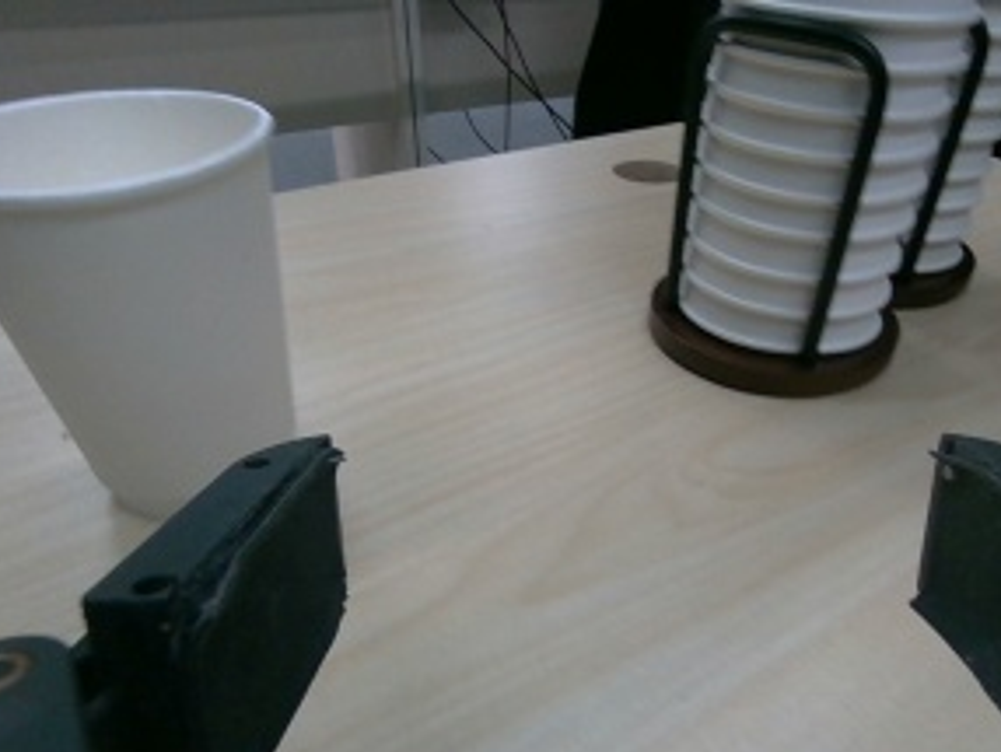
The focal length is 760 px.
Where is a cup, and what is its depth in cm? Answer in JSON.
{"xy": [92, 190], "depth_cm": 16.1}
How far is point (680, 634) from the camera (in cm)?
20.5
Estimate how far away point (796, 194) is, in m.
0.260
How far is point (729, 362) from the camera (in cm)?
29.5
